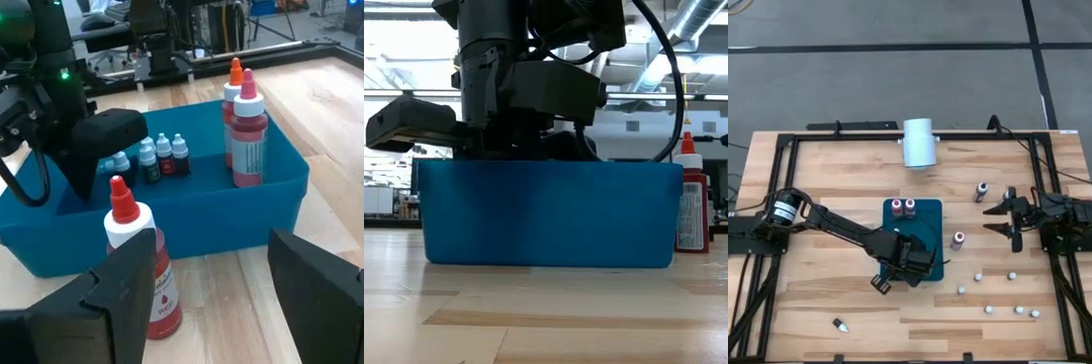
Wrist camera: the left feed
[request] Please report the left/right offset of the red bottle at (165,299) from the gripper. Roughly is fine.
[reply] Left by 21 mm
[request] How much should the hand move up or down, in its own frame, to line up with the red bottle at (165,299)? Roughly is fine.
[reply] Down by 85 mm
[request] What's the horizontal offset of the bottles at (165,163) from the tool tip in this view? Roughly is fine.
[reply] Left by 29 mm
